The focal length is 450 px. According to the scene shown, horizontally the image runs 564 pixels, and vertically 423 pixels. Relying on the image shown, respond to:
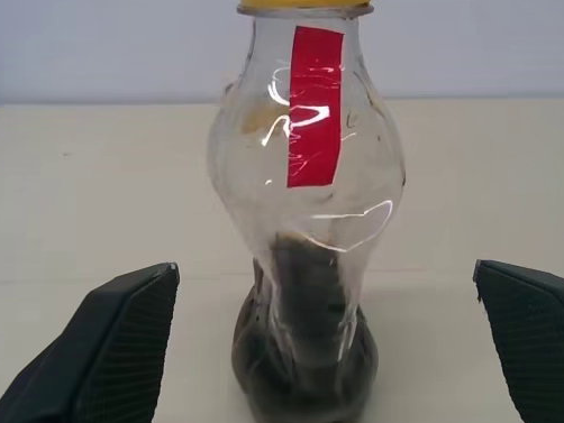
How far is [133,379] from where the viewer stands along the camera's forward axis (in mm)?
73

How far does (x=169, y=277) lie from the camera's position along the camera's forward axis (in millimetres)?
97

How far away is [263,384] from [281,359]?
0.01 meters

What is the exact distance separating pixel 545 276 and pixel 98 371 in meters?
0.08

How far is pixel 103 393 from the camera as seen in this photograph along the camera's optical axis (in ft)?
0.21

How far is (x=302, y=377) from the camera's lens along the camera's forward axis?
0.16 m

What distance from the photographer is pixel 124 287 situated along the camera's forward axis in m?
0.08

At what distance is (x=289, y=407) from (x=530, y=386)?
0.343 feet

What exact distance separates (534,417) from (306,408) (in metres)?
0.10

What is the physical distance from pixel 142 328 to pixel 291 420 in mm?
110

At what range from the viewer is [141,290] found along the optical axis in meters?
0.08

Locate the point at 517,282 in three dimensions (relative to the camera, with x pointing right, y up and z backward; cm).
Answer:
(4.5, -1.4, -8.4)

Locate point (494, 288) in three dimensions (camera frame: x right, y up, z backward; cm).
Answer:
(4.6, -1.7, -9.4)

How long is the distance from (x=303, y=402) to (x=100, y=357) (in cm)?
11.6

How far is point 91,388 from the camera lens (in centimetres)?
6.1

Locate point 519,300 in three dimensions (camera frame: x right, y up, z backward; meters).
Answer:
(0.045, -0.017, -0.083)

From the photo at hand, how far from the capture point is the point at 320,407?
0.536 feet

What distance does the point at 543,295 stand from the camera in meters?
0.07
